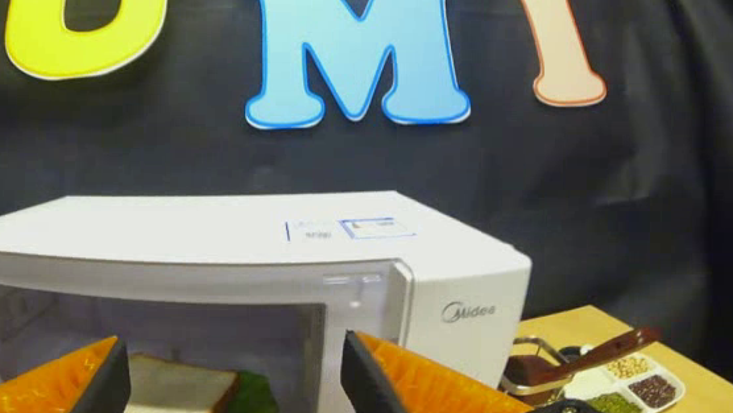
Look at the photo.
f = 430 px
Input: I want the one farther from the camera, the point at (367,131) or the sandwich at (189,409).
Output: point at (367,131)
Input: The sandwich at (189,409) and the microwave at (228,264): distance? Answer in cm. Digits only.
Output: 16.3
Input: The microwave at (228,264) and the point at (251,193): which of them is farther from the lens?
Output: point at (251,193)
